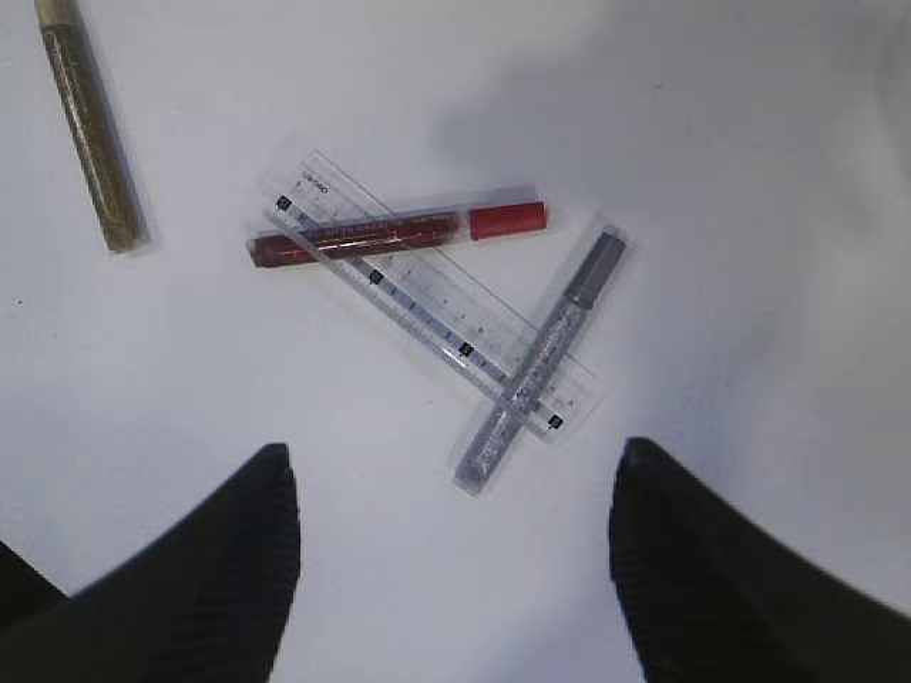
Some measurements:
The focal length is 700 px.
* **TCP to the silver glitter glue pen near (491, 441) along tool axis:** 15.7 centimetres.
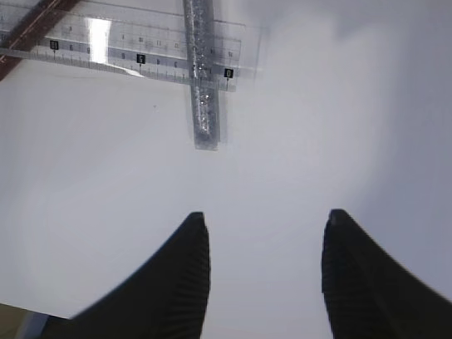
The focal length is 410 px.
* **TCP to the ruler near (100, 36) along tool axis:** 13.4 centimetres.
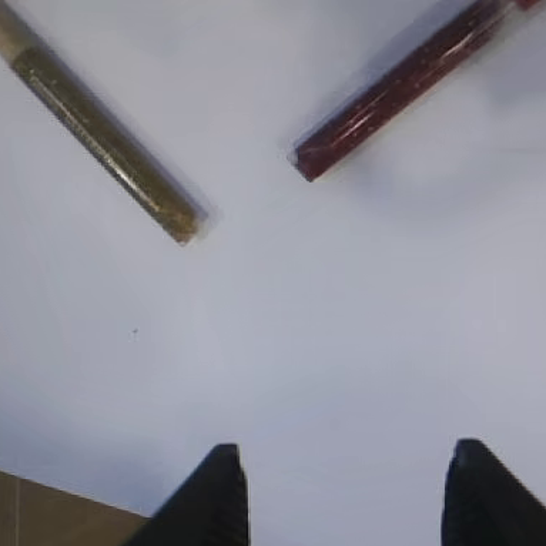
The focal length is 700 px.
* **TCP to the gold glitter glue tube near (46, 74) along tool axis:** 20.2 centimetres.
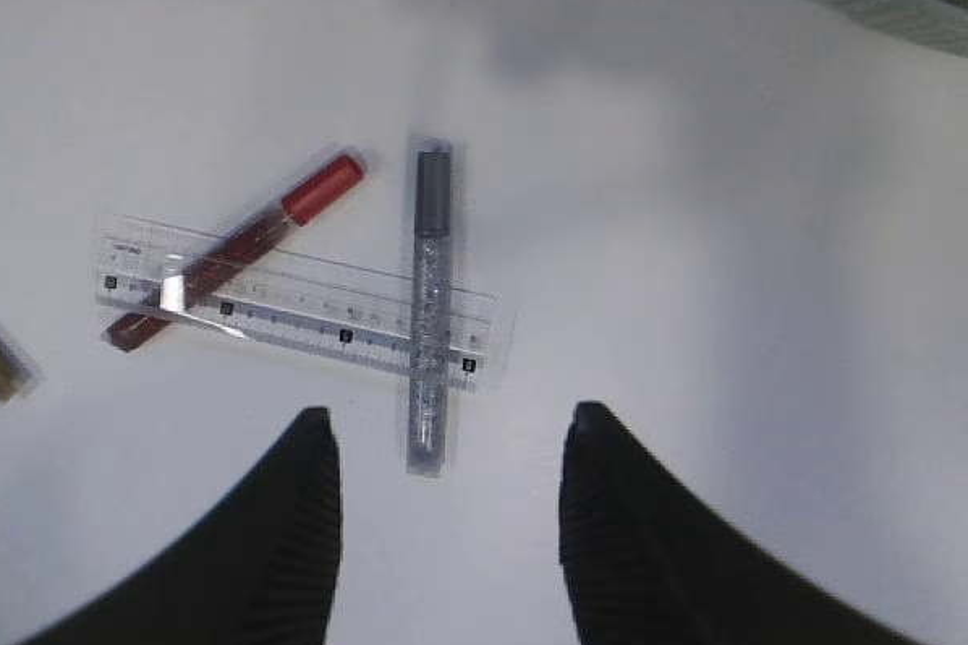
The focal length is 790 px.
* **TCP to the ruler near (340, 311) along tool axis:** 17.9 centimetres.
